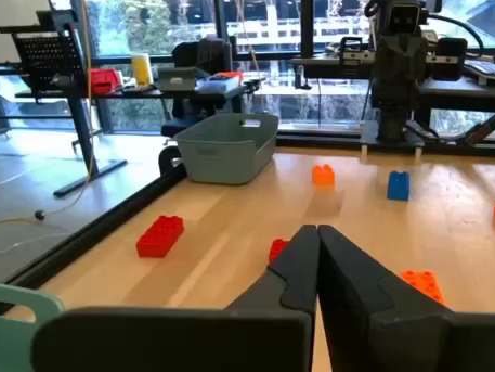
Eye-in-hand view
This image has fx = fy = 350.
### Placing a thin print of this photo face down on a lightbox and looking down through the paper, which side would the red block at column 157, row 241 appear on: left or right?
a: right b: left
a

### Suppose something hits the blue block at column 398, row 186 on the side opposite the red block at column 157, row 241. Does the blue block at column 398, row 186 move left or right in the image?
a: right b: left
b

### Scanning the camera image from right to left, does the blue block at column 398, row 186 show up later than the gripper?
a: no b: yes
a

